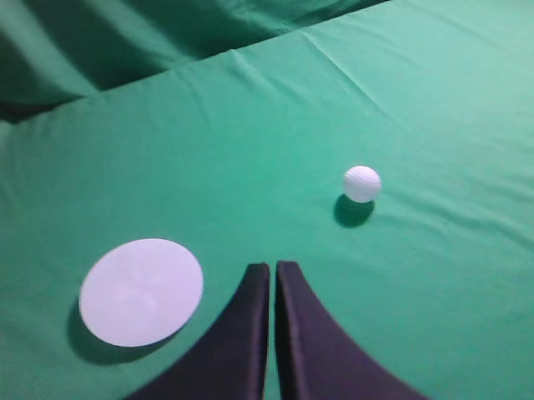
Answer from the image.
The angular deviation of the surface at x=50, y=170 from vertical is 90 degrees.
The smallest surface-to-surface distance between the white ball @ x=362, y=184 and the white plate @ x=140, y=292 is 17.1 cm.
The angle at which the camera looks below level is 48 degrees.
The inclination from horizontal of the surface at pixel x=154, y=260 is 6 degrees.
